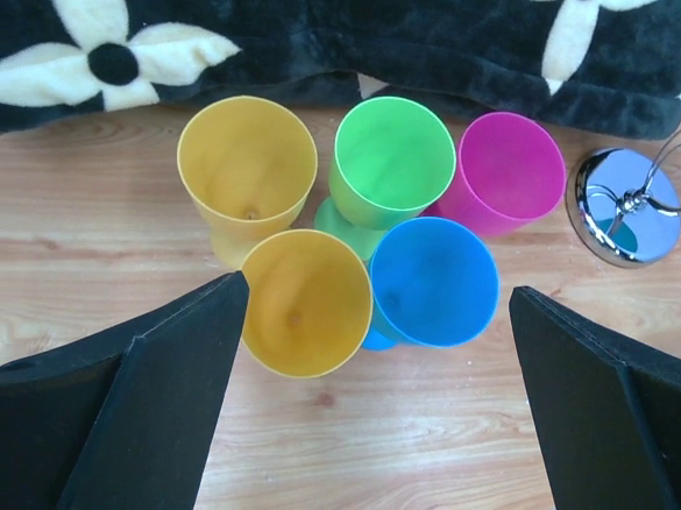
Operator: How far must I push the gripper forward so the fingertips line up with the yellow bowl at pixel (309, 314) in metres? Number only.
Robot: 0.094
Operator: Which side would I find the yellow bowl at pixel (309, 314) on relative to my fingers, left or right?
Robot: left
